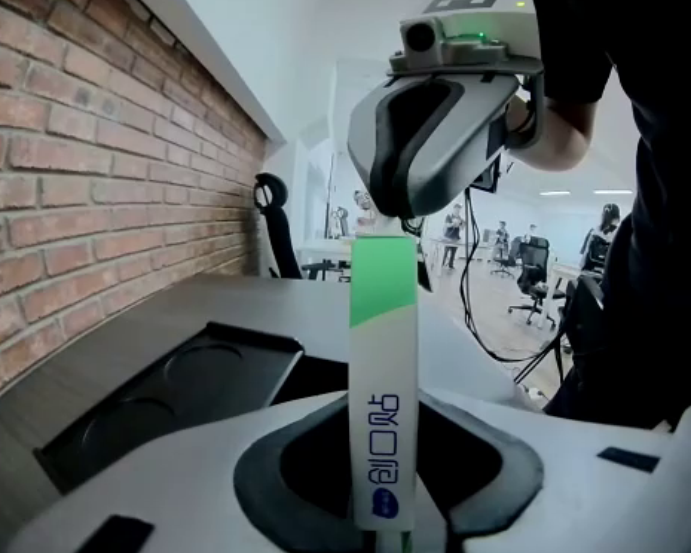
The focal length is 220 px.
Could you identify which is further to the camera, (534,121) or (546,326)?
(546,326)

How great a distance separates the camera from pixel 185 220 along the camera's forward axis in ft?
2.164

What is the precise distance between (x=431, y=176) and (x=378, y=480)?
0.120 m

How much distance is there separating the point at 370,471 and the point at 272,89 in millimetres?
1227

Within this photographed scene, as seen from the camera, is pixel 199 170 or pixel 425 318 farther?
pixel 199 170

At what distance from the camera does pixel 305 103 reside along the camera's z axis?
116.9 centimetres

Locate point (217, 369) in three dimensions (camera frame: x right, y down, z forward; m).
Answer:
(-0.136, 0.096, 0.218)

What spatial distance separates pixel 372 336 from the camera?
0.079m

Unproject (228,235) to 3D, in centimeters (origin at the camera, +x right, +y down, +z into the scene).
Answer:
(-52.3, -17.8, 96.3)

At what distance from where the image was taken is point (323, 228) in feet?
9.524

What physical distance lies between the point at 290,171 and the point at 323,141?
1.640 ft

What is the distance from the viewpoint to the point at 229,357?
23.9 centimetres

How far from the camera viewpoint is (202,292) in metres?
0.609

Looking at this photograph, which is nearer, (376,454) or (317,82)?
(376,454)

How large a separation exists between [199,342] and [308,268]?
121.0 centimetres

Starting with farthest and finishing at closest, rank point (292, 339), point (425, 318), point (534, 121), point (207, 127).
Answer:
point (207, 127)
point (425, 318)
point (292, 339)
point (534, 121)

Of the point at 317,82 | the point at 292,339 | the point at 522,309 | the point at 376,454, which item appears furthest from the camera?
the point at 522,309

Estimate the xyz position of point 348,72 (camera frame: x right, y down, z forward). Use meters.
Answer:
(-0.051, -1.948, 1.729)

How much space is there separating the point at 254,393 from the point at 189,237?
2.306ft

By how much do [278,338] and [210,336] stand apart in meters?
0.092

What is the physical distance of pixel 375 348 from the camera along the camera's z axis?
0.253ft

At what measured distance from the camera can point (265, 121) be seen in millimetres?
944

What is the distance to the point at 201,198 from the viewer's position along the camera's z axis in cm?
73.2
